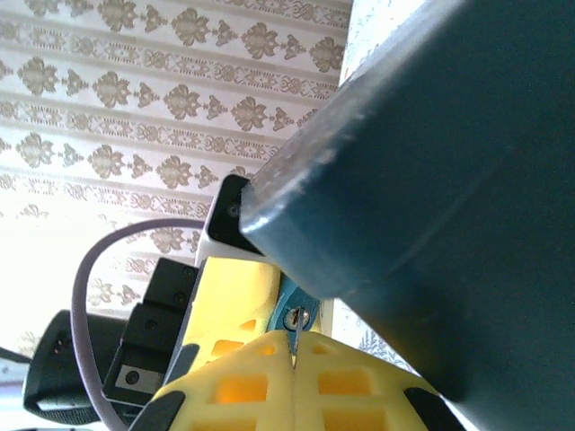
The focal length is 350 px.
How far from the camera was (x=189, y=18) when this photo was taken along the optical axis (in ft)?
2.20

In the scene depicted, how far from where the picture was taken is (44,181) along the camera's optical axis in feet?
2.31

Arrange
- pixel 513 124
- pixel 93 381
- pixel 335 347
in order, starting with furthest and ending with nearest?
pixel 93 381, pixel 335 347, pixel 513 124

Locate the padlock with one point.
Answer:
[289,301]

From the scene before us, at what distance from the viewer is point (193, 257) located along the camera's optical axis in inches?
30.07

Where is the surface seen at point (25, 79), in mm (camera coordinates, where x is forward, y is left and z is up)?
(663, 506, 260)

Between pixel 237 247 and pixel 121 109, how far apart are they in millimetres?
621

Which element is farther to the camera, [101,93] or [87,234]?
[87,234]

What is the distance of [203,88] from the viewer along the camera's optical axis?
69.8 centimetres

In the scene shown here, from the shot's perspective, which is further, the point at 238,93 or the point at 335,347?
the point at 238,93

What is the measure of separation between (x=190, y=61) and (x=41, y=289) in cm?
57.7

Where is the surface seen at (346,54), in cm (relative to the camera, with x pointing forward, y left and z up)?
(60.8, -9.8, 28.0)

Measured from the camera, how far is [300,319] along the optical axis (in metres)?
0.11

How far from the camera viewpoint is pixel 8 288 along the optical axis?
73.8 centimetres

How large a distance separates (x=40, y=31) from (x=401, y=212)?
844 millimetres

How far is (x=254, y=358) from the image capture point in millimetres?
76

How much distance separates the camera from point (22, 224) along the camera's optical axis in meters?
0.71

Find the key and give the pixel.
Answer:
[299,325]

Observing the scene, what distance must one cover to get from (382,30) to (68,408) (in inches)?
18.68
